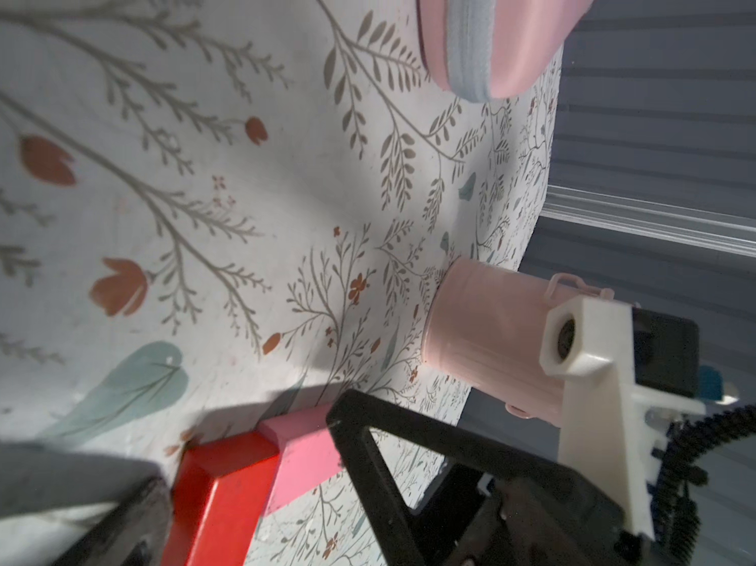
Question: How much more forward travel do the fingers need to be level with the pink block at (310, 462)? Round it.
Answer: Estimated 0.03 metres.

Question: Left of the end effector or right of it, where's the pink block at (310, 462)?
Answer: The answer is left.

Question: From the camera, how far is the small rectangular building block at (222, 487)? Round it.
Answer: Roughly 0.09 metres from the viewpoint.

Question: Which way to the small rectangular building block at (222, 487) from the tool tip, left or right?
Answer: From what I can see, left.

